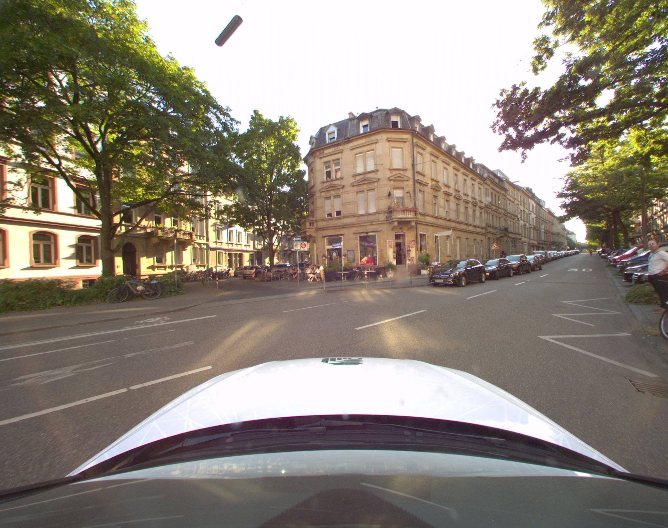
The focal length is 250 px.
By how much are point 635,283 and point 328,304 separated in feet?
34.1

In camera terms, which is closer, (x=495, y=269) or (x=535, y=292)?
(x=535, y=292)

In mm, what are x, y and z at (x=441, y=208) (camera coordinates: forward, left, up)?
(25666, -10602, 5417)

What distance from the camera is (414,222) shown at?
68.1ft

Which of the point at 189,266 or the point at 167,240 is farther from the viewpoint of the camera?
the point at 189,266

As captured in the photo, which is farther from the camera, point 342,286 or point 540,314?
point 342,286

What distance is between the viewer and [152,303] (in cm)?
1084

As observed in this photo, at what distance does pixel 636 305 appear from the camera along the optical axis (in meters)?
7.12

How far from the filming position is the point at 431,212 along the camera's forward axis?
947 inches

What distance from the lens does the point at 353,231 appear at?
22.9 m

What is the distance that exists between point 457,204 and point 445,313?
85.2 ft

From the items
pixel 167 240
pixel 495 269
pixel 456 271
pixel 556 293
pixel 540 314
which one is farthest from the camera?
pixel 167 240

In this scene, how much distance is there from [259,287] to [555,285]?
57.7 feet

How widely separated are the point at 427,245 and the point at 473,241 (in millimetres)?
12446

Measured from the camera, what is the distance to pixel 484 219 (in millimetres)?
35301

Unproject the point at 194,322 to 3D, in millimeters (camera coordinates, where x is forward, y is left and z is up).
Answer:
(7332, 4236, -1725)

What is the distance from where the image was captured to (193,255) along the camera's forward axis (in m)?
30.7

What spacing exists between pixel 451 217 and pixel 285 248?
130ft

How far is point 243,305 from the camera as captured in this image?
10.5m

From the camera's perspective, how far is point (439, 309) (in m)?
7.49

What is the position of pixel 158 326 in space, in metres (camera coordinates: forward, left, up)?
(6.90, 4.97, -1.74)

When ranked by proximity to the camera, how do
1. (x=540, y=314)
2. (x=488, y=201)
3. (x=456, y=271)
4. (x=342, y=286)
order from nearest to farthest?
(x=540, y=314)
(x=456, y=271)
(x=342, y=286)
(x=488, y=201)

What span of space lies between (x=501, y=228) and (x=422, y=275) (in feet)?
92.4
